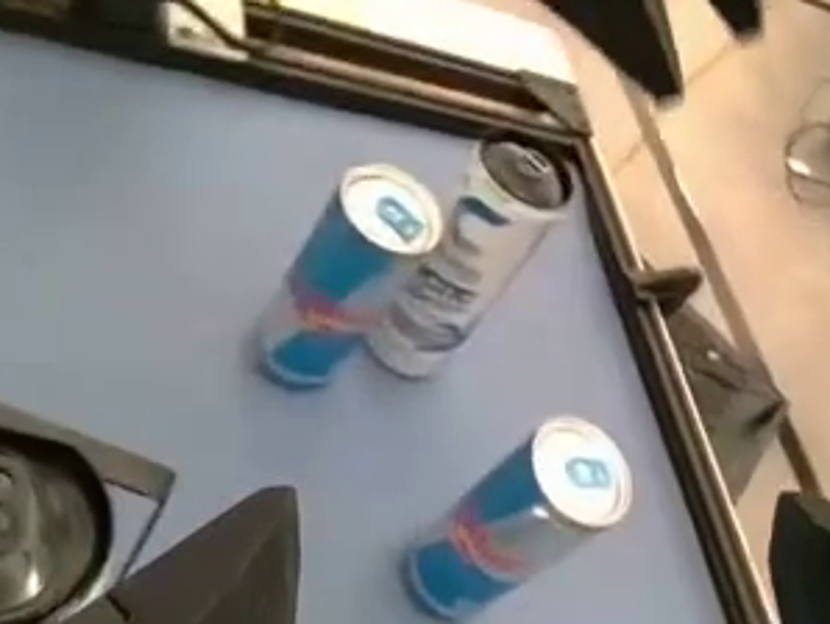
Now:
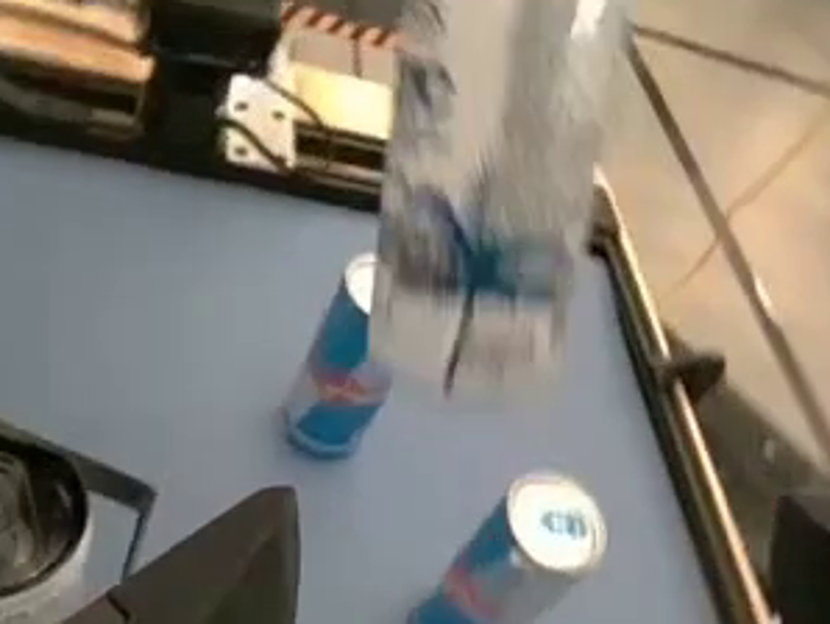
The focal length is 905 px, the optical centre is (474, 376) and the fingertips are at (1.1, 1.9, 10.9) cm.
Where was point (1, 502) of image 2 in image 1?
[7, 513]
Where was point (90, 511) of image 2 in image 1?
[116, 515]
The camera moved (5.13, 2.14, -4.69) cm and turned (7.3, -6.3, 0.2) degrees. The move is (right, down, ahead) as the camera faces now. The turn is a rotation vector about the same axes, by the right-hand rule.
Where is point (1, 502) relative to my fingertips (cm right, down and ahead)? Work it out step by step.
Match in image 1: (7, 513)
Lens distortion: small
Without the rotation = (7, 513) rotated by (-7.3, 6.3, -0.2) degrees = (117, 626)
Disparity in y = 626 - 502 = 124 px
Pixels from centre = 626 - 376 = 250 px
Depth = (focal length · move down - pixels from centre · move ahead) / disparity = (905 · 2.14 - 250 · (-4.69)) / 124 = (1936.7 - (-1172.5)) / 124 = 3109.2 / 124 = 25.1 cm
Right of the camera = (x - centre x) · depth / focal length = (1 - 474) · 25.1 / 905 = -13.1 cm
Down from the camera = (y - centre y) · depth / focal length = (502 - 376) · 25.1 / 905 = 3.5 cm
Offset = (right, down, depth) - fingertips = (-13.1, 3.5, 25.1) - (1.1, 1.9, 10.9) = (-14.2, 1.6, 14.2) cm
If I closed now, would that point be between the fingertips? no
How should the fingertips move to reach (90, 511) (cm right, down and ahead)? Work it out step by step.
Match in image 1: (116, 515)
Lens distortion: small
Without the rotation = (116, 515) rotated by (-7.3, 6.3, -0.2) degrees = (219, 630)
Disparity in x = 219 - 90 = 129 px
Pixels from centre = 219 - 474 = -255 px
Depth = (focal length · move right - pixels from centre · move ahead) / disparity = (905 · 5.13 - (-255) · (-4.69)) / 129 = (4642.65 - 1195.95) / 129 = 3446.7 / 129 = 26.7 cm
Right of the camera = (x - centre x) · depth / focal length = (90 - 474) · 26.7 / 905 = -11.3 cm
Down from the camera = (y - centre y) · depth / focal length = (511 - 376) · 26.7 / 905 = 4.0 cm
Offset = (right, down, depth) - fingertips = (-11.3, 4.0, 26.7) - (1.1, 1.9, 10.9) = (-12.4, 2.1, 15.8) cm
If I closed now, would that point be between the fingertips? no
